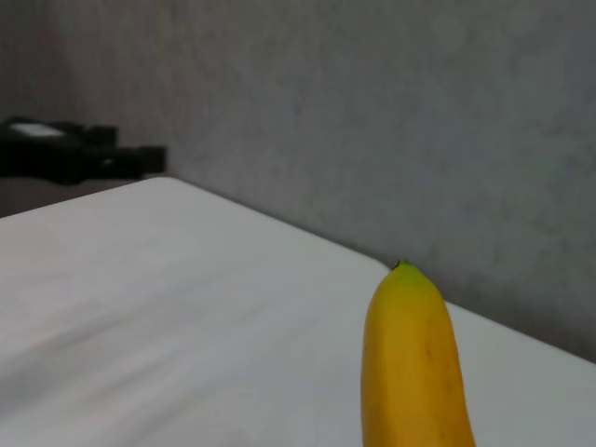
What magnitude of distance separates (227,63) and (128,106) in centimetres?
27.6

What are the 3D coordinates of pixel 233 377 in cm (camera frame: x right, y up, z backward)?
(-6.5, -14.0, -51.6)

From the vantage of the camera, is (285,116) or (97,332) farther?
(285,116)

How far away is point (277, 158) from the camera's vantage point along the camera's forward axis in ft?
2.605

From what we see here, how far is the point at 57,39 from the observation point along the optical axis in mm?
1053

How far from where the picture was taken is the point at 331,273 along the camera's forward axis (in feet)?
2.298

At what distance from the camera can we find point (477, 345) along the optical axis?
0.577 metres

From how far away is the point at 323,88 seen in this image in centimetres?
70.0

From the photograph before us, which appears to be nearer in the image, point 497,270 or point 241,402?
point 241,402

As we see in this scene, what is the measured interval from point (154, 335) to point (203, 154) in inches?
15.65

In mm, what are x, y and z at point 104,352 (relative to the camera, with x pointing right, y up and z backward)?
(-189, -121, -538)

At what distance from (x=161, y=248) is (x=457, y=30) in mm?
437

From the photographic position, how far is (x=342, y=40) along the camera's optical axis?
65.8 cm

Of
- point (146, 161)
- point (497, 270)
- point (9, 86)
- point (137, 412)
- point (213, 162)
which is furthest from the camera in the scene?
point (9, 86)

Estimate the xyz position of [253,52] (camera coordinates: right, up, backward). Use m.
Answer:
(-0.067, 0.229, -0.753)

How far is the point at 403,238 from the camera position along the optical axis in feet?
2.303

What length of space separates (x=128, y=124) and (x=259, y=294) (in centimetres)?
50.7

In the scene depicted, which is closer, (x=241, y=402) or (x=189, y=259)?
(x=241, y=402)

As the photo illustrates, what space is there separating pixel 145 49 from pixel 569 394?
2.479 feet

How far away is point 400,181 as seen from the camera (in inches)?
26.57

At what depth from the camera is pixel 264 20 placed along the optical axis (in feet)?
2.373

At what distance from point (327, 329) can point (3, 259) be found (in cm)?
39.8

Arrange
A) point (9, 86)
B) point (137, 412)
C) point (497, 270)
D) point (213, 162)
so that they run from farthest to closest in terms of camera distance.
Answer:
point (9, 86) → point (213, 162) → point (497, 270) → point (137, 412)
